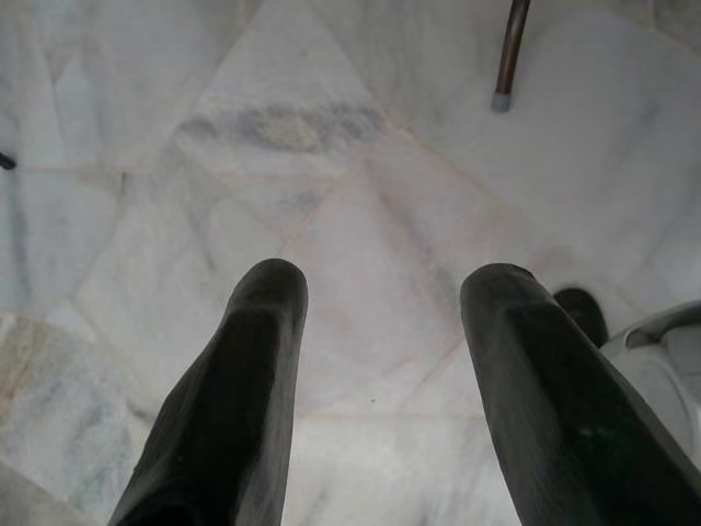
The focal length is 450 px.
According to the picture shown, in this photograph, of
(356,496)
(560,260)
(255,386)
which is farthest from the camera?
(356,496)

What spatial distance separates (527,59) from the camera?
2.000 ft

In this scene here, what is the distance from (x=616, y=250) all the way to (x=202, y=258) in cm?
63.0

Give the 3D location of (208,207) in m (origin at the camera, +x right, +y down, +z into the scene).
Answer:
(-0.246, -0.094, 0.768)

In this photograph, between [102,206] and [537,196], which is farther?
[102,206]

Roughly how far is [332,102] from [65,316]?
66.5cm

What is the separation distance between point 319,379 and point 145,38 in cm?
71.5

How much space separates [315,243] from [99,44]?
631 mm

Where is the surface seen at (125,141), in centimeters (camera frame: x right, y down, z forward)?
(-43.0, -22.9, 84.5)

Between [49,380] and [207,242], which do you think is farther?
[49,380]

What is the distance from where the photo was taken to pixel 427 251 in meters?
0.65

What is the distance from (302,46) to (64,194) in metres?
0.57

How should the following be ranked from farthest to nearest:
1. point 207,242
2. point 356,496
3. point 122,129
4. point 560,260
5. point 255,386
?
point 122,129 > point 207,242 > point 356,496 > point 560,260 > point 255,386

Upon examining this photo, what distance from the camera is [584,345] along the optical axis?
67mm

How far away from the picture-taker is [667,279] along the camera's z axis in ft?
1.82

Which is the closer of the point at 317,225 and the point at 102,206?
the point at 317,225

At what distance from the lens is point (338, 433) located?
0.68 m

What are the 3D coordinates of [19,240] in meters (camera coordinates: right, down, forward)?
(-0.693, -0.045, 0.927)

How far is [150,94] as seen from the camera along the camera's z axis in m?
0.83

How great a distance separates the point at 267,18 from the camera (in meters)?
0.74

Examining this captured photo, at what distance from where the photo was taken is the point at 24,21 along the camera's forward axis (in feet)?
3.12

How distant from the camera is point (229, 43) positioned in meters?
0.77

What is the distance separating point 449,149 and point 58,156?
0.78m
